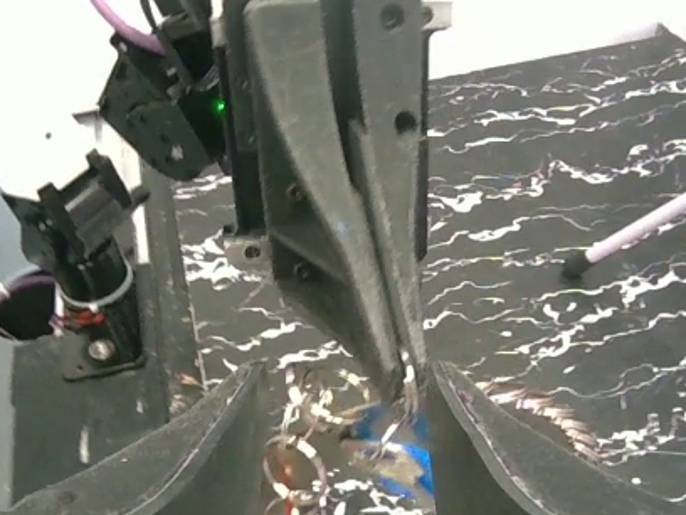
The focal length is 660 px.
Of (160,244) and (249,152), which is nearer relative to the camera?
(249,152)

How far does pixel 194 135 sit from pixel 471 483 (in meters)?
0.262

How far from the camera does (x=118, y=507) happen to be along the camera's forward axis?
0.225ft

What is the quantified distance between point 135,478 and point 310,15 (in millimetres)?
155

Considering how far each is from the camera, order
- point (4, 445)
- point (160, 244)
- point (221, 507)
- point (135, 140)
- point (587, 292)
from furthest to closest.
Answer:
point (160, 244) → point (587, 292) → point (4, 445) → point (135, 140) → point (221, 507)

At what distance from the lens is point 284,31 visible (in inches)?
7.79

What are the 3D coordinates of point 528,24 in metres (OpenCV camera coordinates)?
(0.251, -0.314, 0.898)

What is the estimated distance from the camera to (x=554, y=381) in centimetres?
52.6

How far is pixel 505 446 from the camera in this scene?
0.093 m

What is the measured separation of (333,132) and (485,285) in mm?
430

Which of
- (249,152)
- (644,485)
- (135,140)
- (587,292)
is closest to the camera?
(249,152)

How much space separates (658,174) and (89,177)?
565mm

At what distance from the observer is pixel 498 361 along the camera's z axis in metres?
0.544

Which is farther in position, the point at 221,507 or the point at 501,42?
the point at 501,42

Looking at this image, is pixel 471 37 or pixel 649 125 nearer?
pixel 649 125

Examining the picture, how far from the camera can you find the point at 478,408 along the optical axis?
112mm

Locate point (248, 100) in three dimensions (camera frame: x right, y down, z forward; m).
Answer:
(-0.031, -0.051, 0.216)

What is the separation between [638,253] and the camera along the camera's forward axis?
0.621m

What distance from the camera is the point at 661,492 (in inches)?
17.97

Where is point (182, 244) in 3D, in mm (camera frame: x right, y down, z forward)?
(-160, -12, 663)

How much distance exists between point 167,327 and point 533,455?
0.538 meters

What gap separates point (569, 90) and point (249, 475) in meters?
0.800

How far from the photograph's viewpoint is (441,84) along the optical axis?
0.846 metres
